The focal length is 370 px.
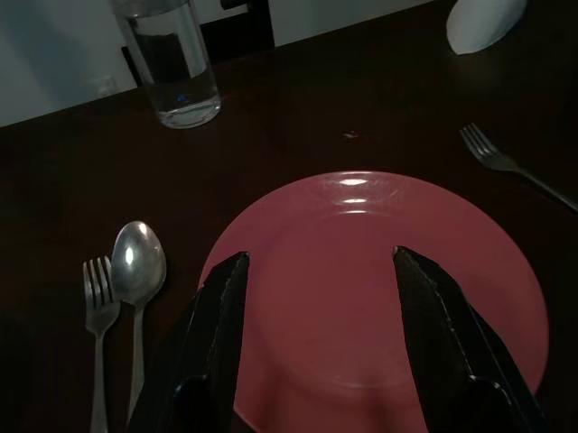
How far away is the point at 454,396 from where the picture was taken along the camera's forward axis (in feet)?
0.228

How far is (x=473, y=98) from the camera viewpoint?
370 mm

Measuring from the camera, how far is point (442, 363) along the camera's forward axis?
76 millimetres

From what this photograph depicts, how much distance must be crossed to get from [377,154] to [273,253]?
0.454 feet

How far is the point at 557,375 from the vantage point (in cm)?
18.1

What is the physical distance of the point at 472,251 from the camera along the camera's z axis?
231 millimetres

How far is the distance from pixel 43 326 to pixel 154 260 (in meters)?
0.079

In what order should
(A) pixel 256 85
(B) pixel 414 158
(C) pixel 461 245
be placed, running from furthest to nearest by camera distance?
(A) pixel 256 85 > (B) pixel 414 158 > (C) pixel 461 245

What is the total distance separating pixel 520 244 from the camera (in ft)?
0.781

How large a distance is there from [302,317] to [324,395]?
1.83 inches

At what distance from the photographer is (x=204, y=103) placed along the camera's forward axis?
0.388 metres

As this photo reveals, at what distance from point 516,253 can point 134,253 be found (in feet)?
0.815

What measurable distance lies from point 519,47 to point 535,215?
0.285 metres

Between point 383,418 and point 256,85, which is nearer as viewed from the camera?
point 383,418

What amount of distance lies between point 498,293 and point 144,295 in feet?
0.712

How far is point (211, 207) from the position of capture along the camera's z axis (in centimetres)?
30.3

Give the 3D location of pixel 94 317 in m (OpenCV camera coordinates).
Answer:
(-0.129, 0.066, 0.240)

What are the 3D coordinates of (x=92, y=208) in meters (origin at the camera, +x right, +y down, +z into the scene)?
(-0.173, -0.005, 0.320)

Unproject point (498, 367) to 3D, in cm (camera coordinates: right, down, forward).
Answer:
(3.7, 2.8, 6.7)

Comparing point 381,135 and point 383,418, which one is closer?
point 383,418

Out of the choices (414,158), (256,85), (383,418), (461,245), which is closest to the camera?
(383,418)

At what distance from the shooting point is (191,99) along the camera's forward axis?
378 mm

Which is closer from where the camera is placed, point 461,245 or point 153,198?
point 461,245
